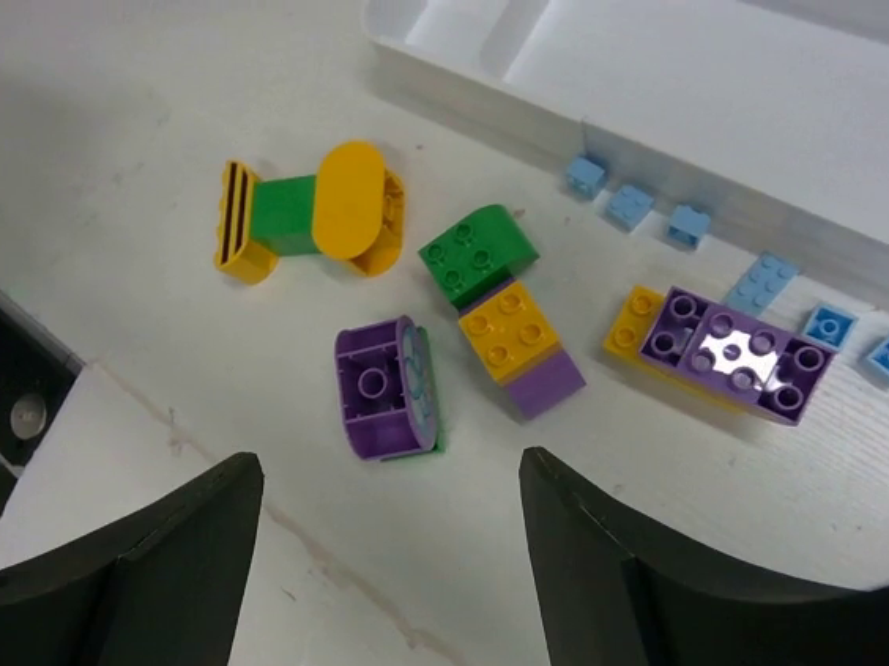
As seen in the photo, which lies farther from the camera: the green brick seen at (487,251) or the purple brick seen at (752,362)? The green brick
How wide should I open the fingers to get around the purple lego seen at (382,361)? 4.4 centimetres
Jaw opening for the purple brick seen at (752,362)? 3.3 centimetres
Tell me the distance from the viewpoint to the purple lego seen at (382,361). 28.1 centimetres
